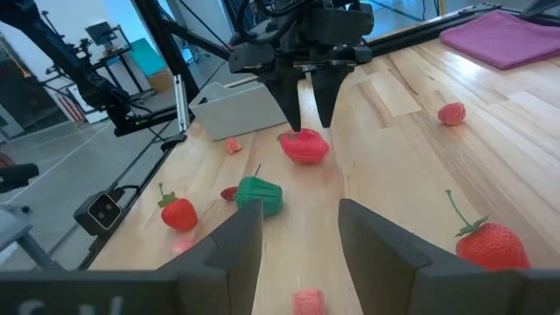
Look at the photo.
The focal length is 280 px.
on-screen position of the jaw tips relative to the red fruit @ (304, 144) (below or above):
Below.
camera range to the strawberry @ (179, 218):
35.0cm.
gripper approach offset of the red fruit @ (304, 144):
25.9cm.
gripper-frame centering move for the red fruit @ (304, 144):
Right: 2.3cm, down: 5.7cm.
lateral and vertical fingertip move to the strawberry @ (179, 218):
Left: 13.3cm, down: 13.5cm.
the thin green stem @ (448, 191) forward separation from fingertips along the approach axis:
14.7cm.
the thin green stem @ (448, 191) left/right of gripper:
Right.
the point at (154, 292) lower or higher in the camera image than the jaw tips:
Lower.
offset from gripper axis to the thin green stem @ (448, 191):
Right: 15.3cm, down: 6.8cm.
